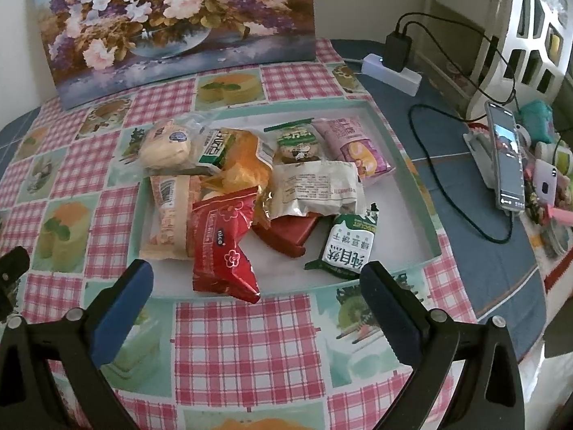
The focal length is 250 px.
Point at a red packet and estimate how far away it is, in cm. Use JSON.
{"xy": [221, 247], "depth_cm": 17.3}
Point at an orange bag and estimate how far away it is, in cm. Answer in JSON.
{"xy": [245, 162], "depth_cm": 21.8}
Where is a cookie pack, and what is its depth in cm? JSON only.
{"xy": [297, 141], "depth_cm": 27.9}
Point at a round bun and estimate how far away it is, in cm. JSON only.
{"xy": [166, 148], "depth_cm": 23.3}
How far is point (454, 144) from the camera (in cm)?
29.2
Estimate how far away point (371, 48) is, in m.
0.47
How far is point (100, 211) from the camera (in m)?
0.28
